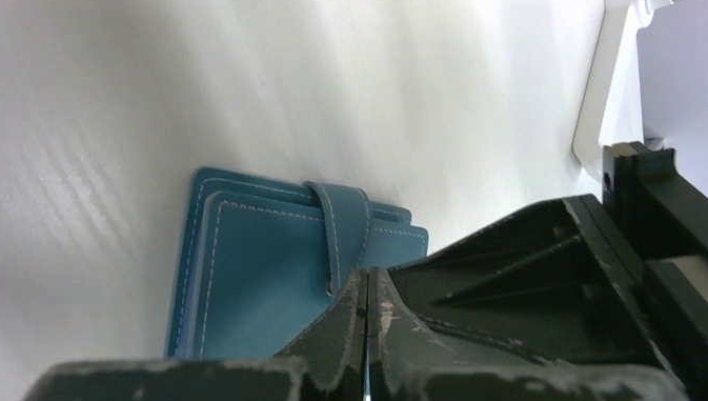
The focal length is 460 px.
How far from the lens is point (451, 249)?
15.6 centimetres

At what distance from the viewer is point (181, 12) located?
0.14 metres

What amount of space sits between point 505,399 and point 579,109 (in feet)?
1.25

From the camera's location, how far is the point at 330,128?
0.18 m

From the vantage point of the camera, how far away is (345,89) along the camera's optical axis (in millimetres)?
186

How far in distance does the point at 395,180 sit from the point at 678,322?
0.13 metres

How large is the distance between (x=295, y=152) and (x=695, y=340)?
5.14 inches

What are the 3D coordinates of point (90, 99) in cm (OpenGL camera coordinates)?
(-6.9, 2.6, -12.3)

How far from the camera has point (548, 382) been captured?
3.1cm

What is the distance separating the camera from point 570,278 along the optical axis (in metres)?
0.13

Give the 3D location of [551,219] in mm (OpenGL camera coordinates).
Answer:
(65, -6, -145)

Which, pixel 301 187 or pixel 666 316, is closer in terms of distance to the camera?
pixel 666 316

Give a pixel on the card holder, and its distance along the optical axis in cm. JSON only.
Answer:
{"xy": [258, 273], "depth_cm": 14.6}

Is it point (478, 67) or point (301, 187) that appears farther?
point (478, 67)

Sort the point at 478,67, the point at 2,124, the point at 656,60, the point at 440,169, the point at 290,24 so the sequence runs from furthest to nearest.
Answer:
the point at 656,60 → the point at 478,67 → the point at 440,169 → the point at 290,24 → the point at 2,124

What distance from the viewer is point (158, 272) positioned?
0.445 feet

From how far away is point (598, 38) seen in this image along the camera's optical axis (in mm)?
385

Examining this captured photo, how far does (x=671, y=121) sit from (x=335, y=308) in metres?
0.61
